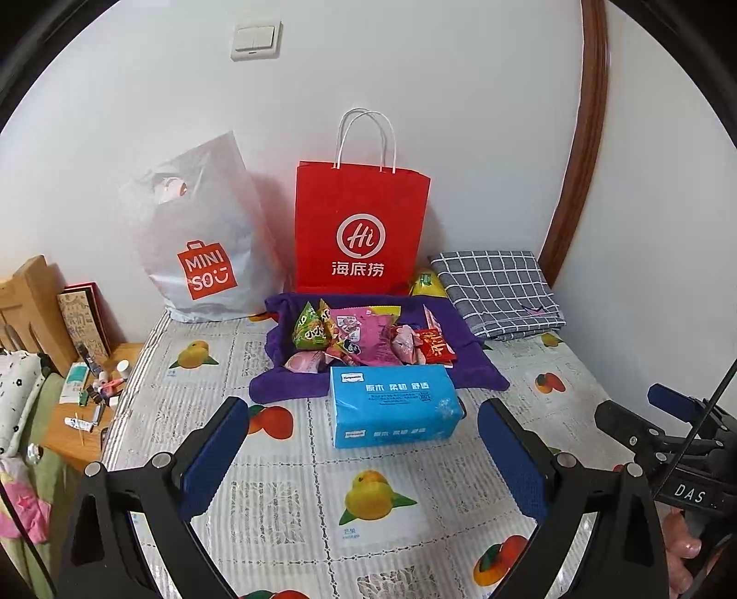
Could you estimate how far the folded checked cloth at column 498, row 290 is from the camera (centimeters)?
Roughly 60.4cm.
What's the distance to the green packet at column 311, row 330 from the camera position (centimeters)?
Roughly 40.3cm.
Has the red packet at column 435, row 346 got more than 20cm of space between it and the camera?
Yes.
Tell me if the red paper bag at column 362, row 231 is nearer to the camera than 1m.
Yes.
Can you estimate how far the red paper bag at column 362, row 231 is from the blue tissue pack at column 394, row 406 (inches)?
Roughly 11.7in.
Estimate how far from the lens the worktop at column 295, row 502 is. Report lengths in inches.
Roughly 9.8in.
